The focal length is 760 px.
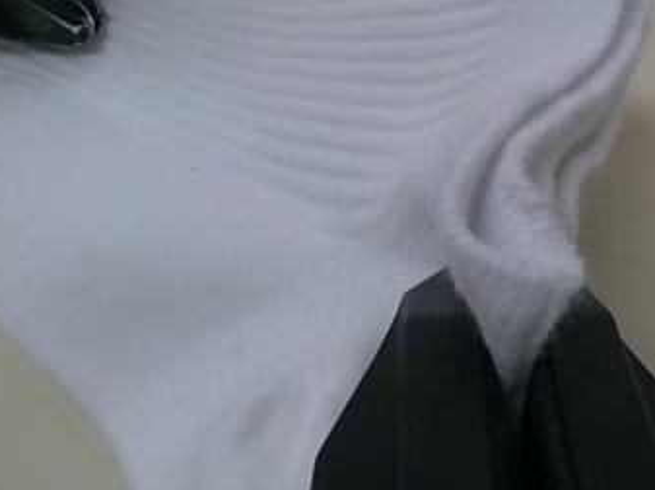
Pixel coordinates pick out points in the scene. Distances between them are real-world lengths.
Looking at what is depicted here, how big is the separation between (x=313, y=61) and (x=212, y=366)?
0.06 meters

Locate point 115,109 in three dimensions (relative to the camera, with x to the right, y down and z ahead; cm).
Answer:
(-4.3, -2.8, 16.2)

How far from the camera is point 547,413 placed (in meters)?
0.06

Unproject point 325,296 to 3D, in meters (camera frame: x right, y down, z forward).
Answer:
(0.000, 0.007, 0.113)

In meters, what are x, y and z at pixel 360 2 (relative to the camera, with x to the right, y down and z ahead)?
(0.006, -0.045, 0.142)

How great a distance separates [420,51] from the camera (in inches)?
5.09

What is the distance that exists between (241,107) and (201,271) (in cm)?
3.6

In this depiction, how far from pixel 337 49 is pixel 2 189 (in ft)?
0.24

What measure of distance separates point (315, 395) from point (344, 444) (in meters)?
0.04

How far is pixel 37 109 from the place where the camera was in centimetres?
17.0

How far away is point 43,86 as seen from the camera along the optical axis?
0.17 m

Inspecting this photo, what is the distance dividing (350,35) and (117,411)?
0.246 ft

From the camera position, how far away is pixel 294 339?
0.11 meters

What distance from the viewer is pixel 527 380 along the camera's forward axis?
69 millimetres

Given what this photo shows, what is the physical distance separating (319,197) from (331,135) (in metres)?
0.01

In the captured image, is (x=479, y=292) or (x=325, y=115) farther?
(x=325, y=115)

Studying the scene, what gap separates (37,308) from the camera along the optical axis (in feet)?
0.46

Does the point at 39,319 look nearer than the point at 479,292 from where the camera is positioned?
No

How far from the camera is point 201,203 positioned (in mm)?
136

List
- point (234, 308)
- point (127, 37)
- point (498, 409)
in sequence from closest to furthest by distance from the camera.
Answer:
1. point (498, 409)
2. point (234, 308)
3. point (127, 37)

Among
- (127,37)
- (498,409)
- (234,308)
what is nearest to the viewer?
(498,409)

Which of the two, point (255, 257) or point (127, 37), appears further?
point (127, 37)

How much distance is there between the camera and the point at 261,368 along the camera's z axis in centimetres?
10.9
